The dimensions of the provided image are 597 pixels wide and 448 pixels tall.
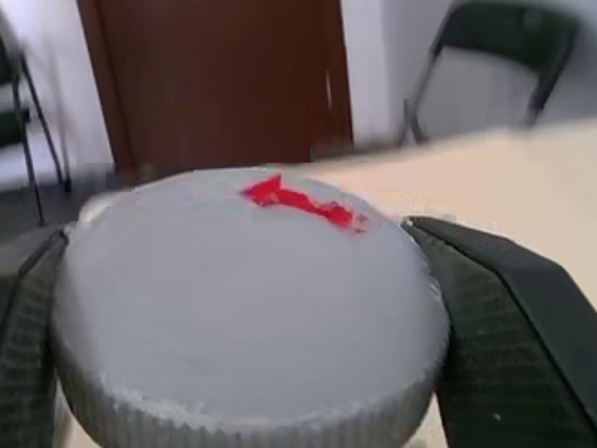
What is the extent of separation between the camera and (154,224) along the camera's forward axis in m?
0.096

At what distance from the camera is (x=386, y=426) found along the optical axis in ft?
0.259

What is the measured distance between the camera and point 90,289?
0.086 metres

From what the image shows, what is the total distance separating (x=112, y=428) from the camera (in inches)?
3.02

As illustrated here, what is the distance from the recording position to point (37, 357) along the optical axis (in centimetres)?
7.8

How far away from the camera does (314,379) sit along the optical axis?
0.078 m

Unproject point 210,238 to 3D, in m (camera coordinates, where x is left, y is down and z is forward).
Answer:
(0.012, 0.002, 0.094)

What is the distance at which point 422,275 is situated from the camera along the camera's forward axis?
0.094 m

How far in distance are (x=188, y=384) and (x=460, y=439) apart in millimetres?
33

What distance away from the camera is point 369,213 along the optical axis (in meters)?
0.102

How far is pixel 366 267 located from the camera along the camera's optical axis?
0.093m

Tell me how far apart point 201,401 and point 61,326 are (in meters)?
0.020

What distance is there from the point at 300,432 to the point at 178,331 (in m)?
0.018

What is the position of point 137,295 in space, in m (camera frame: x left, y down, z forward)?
(0.019, 0.008, 0.085)

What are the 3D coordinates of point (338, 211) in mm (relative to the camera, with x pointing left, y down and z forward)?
(-5, -2, 101)
